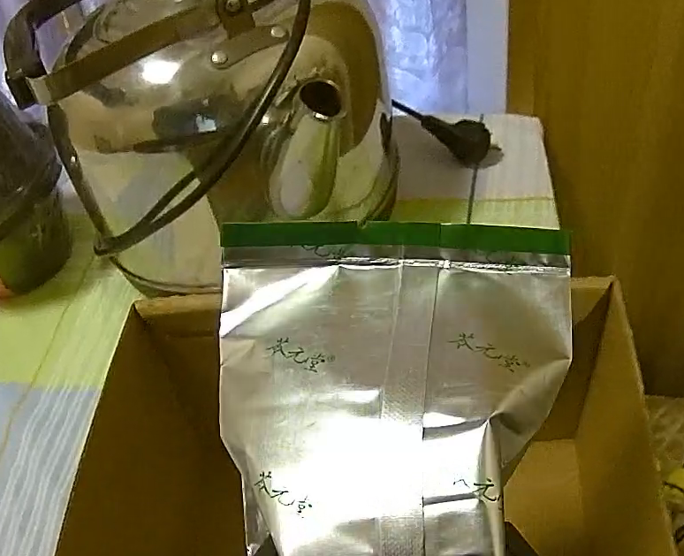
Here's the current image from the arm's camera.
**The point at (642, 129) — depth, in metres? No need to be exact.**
The point at (642, 129) sits about 0.55 metres away.

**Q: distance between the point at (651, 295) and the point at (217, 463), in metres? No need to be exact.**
0.56 metres or so.

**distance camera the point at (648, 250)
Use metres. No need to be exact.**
Around 0.65 metres.

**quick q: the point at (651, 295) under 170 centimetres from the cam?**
yep

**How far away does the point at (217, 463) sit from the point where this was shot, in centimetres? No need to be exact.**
I'd estimate 36 centimetres.

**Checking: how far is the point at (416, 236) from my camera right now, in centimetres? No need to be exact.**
Maybe 13 centimetres.

